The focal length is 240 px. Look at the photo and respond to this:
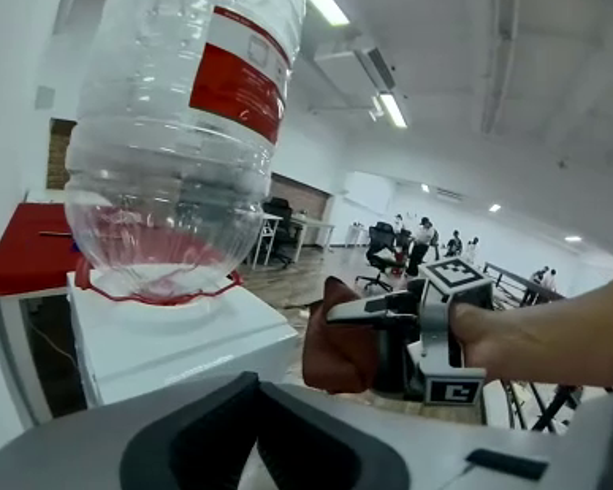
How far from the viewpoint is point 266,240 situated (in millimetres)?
3466

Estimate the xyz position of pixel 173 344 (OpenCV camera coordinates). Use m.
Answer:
(-0.131, 0.101, 0.202)

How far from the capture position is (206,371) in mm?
196

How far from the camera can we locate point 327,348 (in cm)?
26.5

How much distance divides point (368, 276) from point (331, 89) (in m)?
3.23

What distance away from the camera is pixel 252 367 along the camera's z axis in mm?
255

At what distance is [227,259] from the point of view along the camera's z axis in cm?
26.0

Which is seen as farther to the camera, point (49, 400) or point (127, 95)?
point (49, 400)

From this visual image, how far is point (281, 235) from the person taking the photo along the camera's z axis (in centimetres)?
371.8

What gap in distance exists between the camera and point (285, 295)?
2.62 m

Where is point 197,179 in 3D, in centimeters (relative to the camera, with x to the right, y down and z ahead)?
(-9.3, -5.9, 19.1)

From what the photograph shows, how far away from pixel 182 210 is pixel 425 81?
444.1cm

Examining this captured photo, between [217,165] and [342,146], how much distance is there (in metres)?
5.60

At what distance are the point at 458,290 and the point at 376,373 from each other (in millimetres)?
118

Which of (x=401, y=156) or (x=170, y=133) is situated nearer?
(x=170, y=133)

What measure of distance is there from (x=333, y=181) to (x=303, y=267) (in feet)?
7.90

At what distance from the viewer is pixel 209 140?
185mm

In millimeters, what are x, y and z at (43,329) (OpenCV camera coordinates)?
(-1477, 456, 798)

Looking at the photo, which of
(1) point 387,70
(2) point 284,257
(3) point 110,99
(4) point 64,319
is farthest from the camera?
(2) point 284,257

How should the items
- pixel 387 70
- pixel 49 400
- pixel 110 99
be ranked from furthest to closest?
pixel 387 70 → pixel 49 400 → pixel 110 99

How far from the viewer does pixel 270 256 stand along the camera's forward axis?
3.73m

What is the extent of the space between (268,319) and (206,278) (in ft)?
0.38
